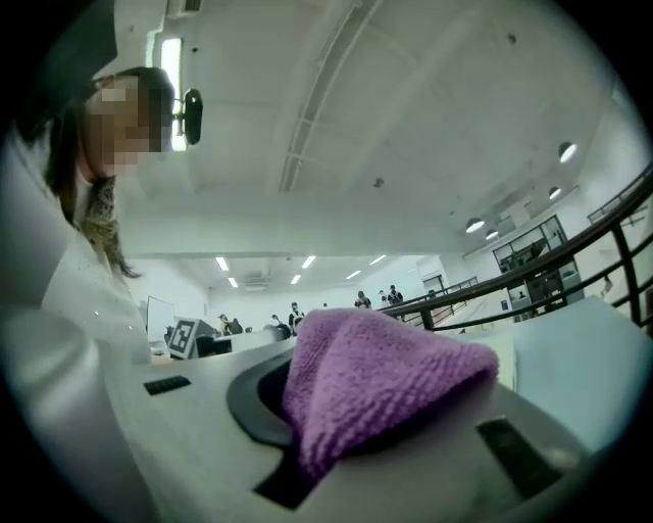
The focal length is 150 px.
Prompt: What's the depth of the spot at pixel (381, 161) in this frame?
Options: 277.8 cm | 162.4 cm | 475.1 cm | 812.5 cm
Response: 277.8 cm

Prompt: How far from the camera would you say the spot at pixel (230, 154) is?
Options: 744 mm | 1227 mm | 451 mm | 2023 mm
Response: 2023 mm

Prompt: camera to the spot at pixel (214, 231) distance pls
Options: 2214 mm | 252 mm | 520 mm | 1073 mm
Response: 2214 mm

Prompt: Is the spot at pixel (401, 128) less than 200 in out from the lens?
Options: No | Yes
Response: Yes

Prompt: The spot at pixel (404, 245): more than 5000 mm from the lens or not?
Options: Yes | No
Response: No

